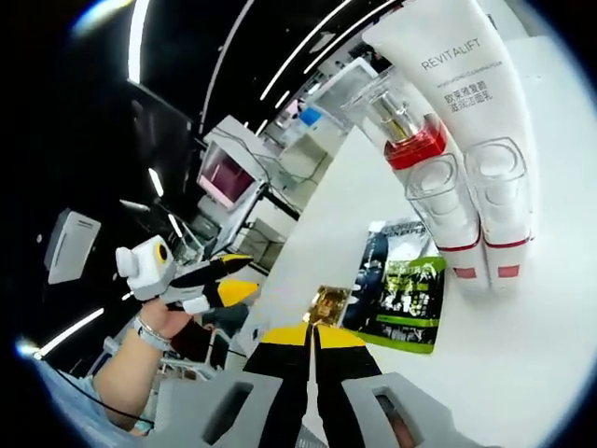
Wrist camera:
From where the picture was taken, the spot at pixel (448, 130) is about 2.7 inches away.
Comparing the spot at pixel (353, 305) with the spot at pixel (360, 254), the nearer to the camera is the spot at pixel (353, 305).
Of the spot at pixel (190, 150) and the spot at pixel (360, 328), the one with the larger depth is the spot at pixel (190, 150).
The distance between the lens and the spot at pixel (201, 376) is 31.6 inches.
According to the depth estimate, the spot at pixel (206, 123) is 124.1 inches from the camera.
